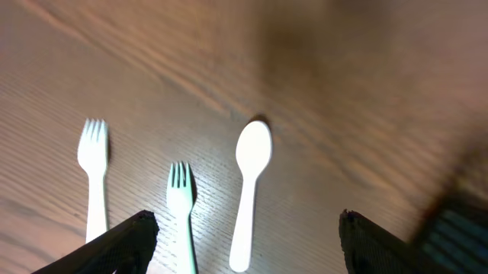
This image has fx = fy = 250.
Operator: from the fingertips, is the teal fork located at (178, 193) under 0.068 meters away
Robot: No.
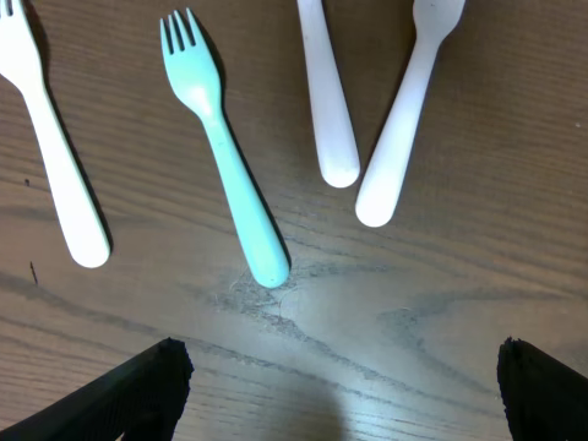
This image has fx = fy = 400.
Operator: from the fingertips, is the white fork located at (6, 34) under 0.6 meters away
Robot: Yes.
